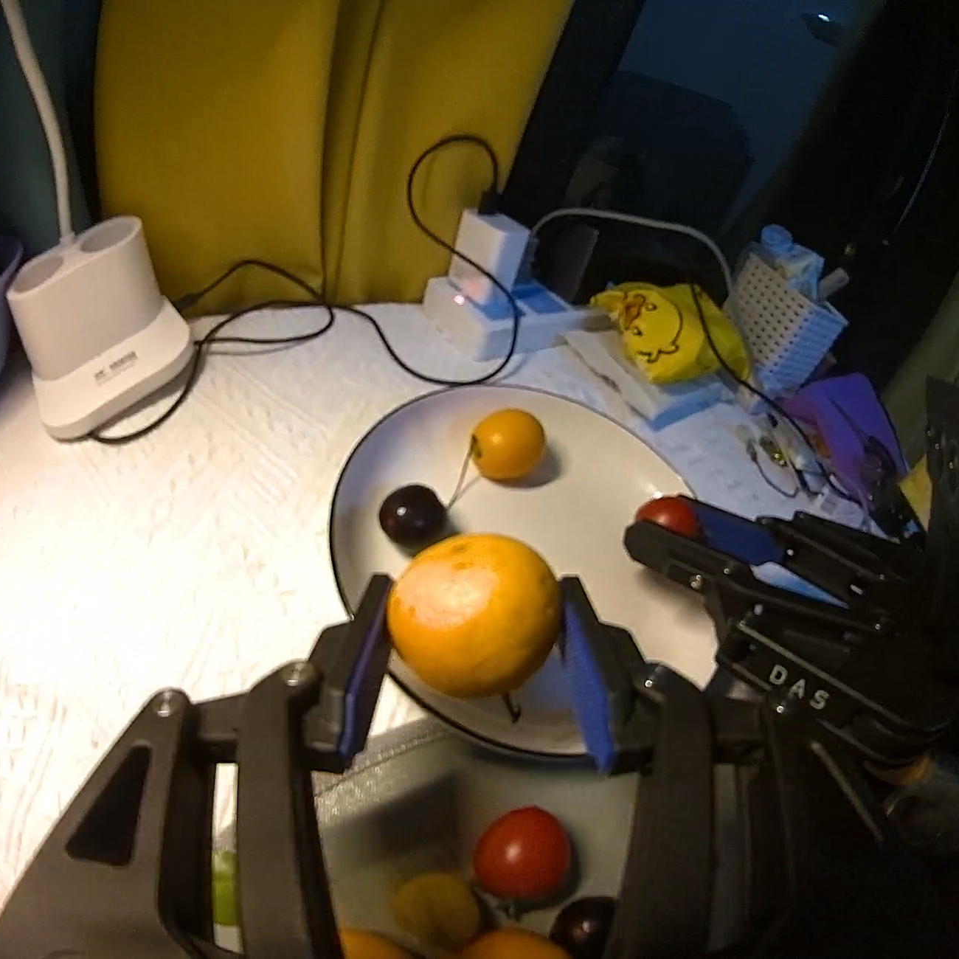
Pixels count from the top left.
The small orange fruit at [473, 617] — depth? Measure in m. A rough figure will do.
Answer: approx. 0.09m
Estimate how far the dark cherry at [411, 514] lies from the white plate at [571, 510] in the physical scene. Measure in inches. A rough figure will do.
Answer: approx. 3in
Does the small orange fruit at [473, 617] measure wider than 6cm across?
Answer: no
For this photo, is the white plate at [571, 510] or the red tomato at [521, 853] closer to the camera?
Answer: the red tomato
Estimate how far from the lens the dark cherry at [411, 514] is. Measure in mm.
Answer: approx. 168mm
